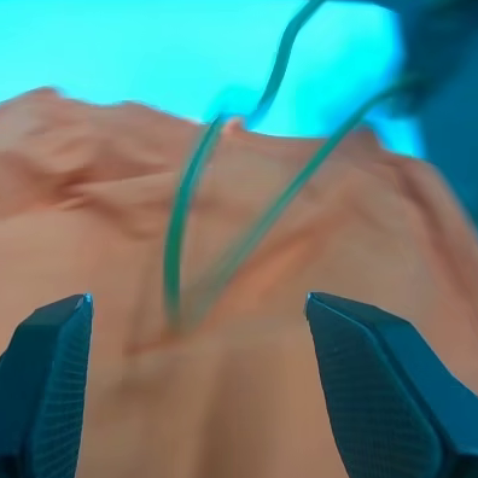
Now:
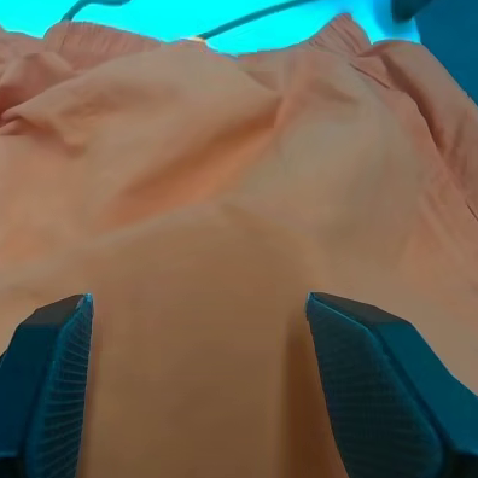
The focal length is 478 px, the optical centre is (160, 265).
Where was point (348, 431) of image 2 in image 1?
on the gripper
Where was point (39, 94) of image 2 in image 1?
[113, 184]
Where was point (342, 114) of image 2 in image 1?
[369, 229]
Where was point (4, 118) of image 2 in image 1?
[82, 203]
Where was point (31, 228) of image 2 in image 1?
[117, 314]
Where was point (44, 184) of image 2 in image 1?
[121, 269]
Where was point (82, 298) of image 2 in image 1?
on the gripper
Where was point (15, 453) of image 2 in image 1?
on the gripper
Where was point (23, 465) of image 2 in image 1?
on the gripper
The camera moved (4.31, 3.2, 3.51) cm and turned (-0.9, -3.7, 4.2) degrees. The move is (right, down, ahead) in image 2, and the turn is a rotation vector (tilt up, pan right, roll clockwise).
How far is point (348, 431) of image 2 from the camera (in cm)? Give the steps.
Match in image 1: it moves with the camera, so can't triangulate
Depth ≈ 8.4 cm
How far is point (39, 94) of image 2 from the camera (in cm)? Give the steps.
Match in image 1: (113, 184)
Lens distortion: small
With the camera's turn undone = (113, 184) rotated by (0.9, 3.7, -4.2) degrees = (138, 179)
Disparity in x = 138 - 39 = 99 px
Pixels from centre = 138 - 160 = -22 px
Depth = (focal length × move right - pixels from centre × move ahead) / disparity = (478 × 4.31 - (-22) × 3.51) / 99 = (2060.18 - (-77.22)) / 99 = 2137.4 / 99 = 21.6 cm
